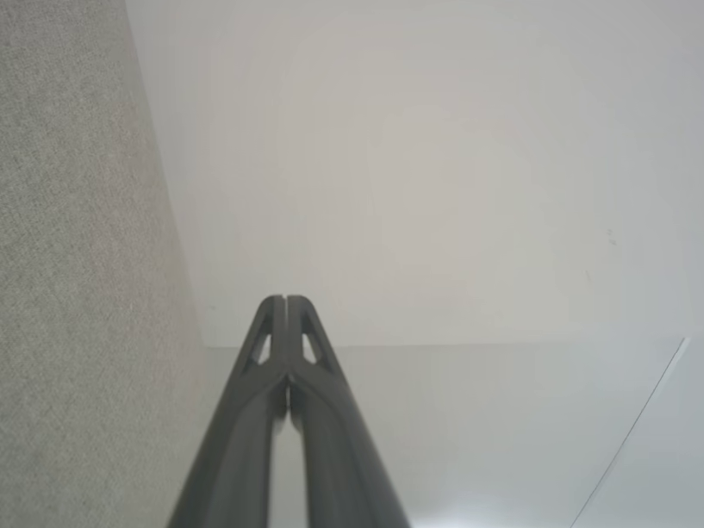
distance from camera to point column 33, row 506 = 17.8 cm
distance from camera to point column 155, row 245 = 32.7 cm
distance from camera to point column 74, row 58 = 20.9 cm
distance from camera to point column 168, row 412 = 34.8 cm
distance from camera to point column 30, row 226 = 17.2 cm
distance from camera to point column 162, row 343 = 33.4 cm
